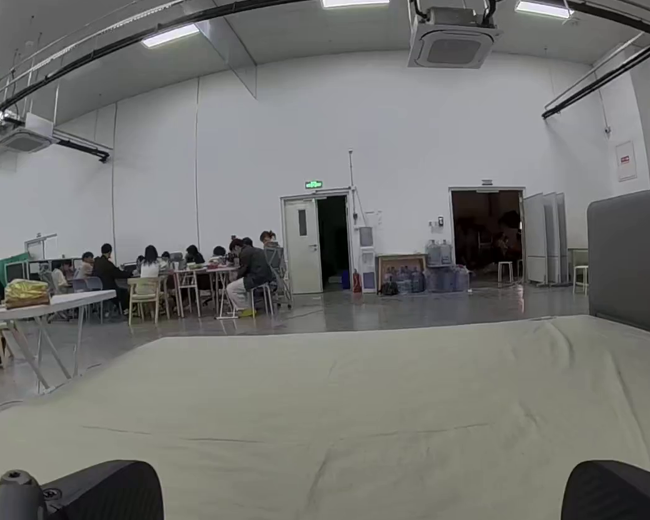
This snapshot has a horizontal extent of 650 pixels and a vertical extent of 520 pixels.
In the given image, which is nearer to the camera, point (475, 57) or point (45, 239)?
point (475, 57)

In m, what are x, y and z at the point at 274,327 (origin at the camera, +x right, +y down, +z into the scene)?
(-0.646, 0.834, 4.379)

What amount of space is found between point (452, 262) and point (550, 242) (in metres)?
1.978

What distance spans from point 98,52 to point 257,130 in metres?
4.170

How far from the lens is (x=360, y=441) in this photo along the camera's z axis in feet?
1.814

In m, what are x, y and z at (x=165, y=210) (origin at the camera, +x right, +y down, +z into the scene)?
(-3.691, -1.169, 7.717)

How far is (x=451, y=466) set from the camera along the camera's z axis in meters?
0.438

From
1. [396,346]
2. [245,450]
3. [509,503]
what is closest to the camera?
[509,503]

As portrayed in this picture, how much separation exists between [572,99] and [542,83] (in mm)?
1551

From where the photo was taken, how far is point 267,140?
743.8 centimetres

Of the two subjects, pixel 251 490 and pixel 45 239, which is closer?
pixel 251 490

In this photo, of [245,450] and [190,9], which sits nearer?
[245,450]

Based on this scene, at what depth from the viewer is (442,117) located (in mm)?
6957

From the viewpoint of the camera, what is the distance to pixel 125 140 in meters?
7.876

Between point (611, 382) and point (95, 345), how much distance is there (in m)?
4.651

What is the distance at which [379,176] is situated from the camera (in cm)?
716.2

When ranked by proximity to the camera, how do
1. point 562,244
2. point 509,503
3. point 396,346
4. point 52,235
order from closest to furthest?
point 509,503 < point 396,346 < point 562,244 < point 52,235

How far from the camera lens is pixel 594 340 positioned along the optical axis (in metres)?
0.905

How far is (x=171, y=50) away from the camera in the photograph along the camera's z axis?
6.320m

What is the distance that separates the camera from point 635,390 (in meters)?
0.521

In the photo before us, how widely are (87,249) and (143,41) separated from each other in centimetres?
527.0

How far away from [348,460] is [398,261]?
251.07 inches

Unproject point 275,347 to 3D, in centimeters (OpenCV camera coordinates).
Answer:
(-18.3, 31.9, 127.0)
